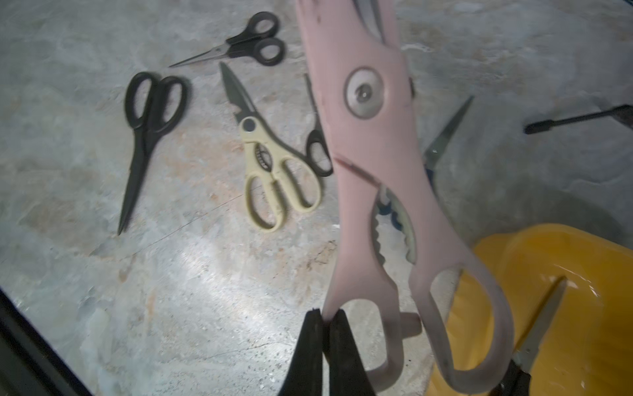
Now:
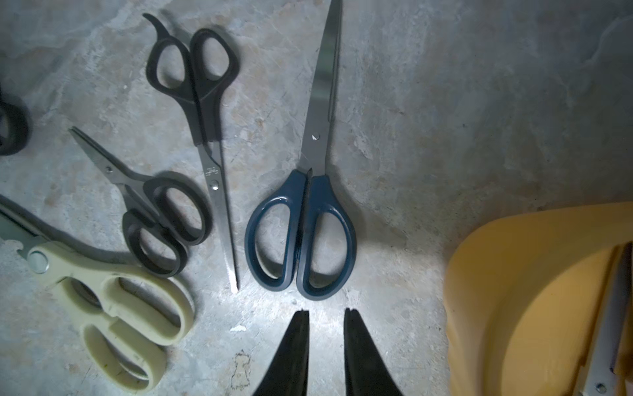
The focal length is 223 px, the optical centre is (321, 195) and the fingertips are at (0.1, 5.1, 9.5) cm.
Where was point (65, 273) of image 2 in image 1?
[261, 139]
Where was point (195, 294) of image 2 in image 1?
[323, 194]
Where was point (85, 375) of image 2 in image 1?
[219, 206]
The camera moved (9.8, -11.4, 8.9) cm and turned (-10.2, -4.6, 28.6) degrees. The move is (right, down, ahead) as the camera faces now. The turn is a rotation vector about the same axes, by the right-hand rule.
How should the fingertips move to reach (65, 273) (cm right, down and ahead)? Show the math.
Match in image 1: (261, 139)
Lens distortion: small
With the camera's turn undone = (261, 139) rotated by (10.2, 4.6, -28.6) degrees = (247, 131)
Disparity in x = 247 - 65 = 182 px
Pixels from centre = 247 - 321 = -74 px
Depth = (focal length × move right - pixels from centre × move ahead) / disparity = (223 × 9.8 - (-74) × 8.9) / 182 = (2185.4 - (-658.6)) / 182 = 2844 / 182 = 15.6 cm
Right of the camera ≈ -18.1 cm
Down from the camera ≈ 5.1 cm
Offset = (right, down, depth) - fingertips = (-18.1, 5.1, 15.6) - (0.1, 5.1, 9.5) = (-18.2, 0.0, 6.1) cm
Would the fingertips close on that exact spot? no
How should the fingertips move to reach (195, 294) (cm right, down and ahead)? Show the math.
Match in image 1: (323, 194)
Lens distortion: small
With the camera's turn undone = (323, 194) rotated by (10.2, 4.6, -28.6) degrees = (330, 150)
Disparity in y = 150 - 294 = -144 px
Pixels from centre = 150 - 195 = -45 px
Depth = (focal length × move down - pixels from centre × move ahead) / disparity = (223 × (-11.4) - (-45) × 8.9) / (-144) = (-2542.2 - (-400.5)) / (-144) = -2141.7 / (-144) = 14.9 cm
Right of the camera ≈ -8.5 cm
Down from the camera ≈ 6.2 cm
Offset = (right, down, depth) - fingertips = (-8.5, 6.2, 14.9) - (0.1, 5.1, 9.5) = (-8.6, 1.1, 5.4) cm
Would the fingertips close on that exact spot? no
